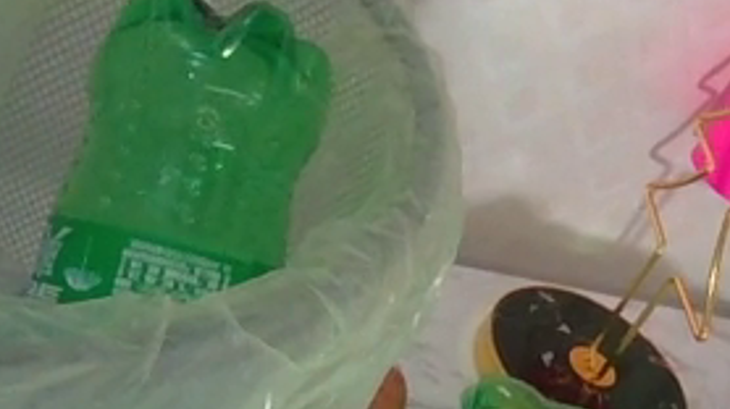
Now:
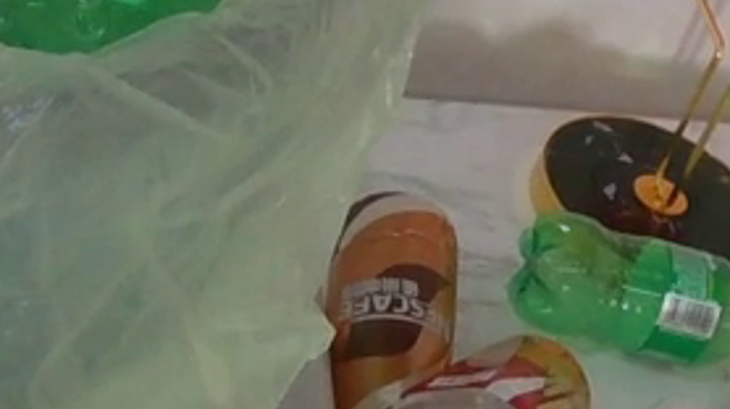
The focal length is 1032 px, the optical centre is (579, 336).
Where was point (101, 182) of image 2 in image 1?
[234, 399]
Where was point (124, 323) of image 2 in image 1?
out of view
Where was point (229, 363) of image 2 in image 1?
out of view
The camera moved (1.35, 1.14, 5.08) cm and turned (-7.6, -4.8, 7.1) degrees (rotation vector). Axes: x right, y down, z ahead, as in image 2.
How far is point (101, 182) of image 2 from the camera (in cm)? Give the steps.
In image 1: (234, 399)
Lens distortion: small
Without the rotation = (234, 399) rotated by (7.6, 4.8, -7.1) degrees = (330, 298)
Parallax in x = 330 − 101 = 229 px
Pixels from centre = 330 − 579 = -249 px
Depth = (focal length × move right − pixels from centre × move ahead) / parallax = (1032 × 1.35 − (-249) × 5.08) / 229 = (1393.2 − (-1264.92)) / 229 = 2658.12 / 229 = 11.6 cm
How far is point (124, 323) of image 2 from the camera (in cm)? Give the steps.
In image 1: out of view, so can't triangulate
Estimated depth ≈ 12.0 cm
